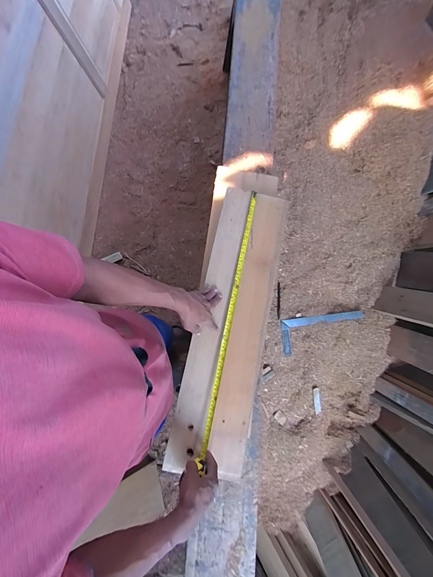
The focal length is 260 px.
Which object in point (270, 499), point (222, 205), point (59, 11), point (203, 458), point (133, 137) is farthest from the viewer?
point (133, 137)

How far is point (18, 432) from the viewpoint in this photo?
20.1cm

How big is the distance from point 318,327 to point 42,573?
90.0 cm

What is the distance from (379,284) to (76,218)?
138.2cm

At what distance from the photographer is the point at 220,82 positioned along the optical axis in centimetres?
159.6

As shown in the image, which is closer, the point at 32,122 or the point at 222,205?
the point at 222,205

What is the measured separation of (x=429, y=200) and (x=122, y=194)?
144.6 centimetres

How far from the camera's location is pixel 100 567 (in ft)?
1.18

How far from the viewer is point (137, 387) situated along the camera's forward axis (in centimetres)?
36.8

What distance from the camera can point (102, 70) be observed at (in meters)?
1.48

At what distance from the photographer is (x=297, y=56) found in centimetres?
110.6

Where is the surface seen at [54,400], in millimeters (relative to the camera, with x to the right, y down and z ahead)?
(-152, 104, 239)

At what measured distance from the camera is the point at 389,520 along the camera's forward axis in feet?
2.67

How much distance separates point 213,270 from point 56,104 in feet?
3.72

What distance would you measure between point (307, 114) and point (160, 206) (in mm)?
876

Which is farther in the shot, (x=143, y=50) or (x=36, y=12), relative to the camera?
(x=143, y=50)

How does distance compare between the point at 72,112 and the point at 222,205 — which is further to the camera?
the point at 72,112

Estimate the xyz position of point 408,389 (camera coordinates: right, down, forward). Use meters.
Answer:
(0.650, 0.343, 0.867)

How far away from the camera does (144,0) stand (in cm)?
178.8

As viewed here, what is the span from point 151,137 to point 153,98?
0.905ft

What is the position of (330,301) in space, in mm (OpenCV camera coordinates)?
(432, 50, 971)

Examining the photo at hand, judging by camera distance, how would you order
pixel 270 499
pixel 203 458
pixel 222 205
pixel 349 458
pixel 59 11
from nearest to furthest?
pixel 203 458, pixel 222 205, pixel 349 458, pixel 270 499, pixel 59 11

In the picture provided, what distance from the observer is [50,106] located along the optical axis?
1.13 meters
